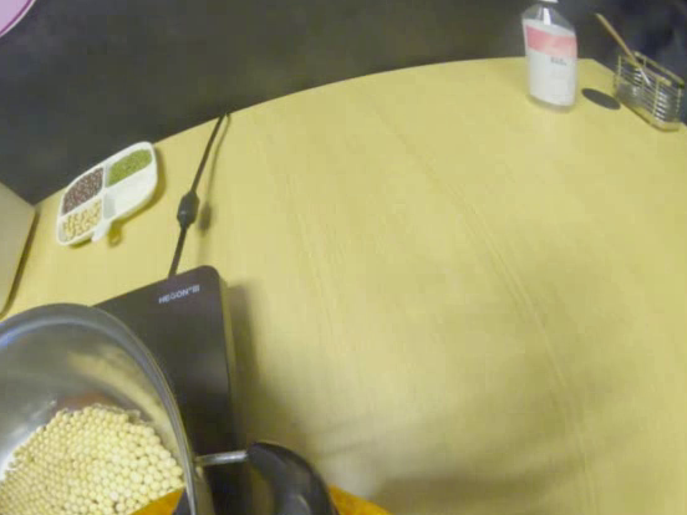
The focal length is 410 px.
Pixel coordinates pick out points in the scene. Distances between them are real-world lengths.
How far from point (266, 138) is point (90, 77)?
0.25 meters

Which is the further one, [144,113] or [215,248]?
[144,113]

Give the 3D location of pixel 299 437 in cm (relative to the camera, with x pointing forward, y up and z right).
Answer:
(23.8, -13.3, -2.5)

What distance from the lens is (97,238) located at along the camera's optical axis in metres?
0.39

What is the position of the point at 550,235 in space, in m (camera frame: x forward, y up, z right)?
(0.310, 0.029, 0.177)

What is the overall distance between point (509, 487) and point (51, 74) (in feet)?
2.12

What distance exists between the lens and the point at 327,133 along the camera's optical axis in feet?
1.46

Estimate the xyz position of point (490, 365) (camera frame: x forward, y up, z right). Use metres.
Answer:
(0.251, -0.076, 0.103)

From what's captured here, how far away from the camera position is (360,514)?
107 mm

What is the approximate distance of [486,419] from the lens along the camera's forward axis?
227 mm

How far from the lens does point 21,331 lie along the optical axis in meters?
0.17

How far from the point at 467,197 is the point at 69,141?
502mm

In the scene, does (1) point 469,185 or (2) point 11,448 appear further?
(1) point 469,185

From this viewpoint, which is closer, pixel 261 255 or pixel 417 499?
pixel 417 499

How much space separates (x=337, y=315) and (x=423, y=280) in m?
0.07

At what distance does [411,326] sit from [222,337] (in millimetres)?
132

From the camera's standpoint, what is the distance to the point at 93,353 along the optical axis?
17.6 centimetres

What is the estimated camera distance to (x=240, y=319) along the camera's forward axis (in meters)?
0.31

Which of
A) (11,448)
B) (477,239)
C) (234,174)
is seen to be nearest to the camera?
(11,448)

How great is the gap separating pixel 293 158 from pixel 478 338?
284 millimetres

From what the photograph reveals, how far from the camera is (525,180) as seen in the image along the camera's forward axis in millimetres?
352

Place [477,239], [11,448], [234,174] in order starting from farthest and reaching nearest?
[234,174], [477,239], [11,448]

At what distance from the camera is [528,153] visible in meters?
0.38
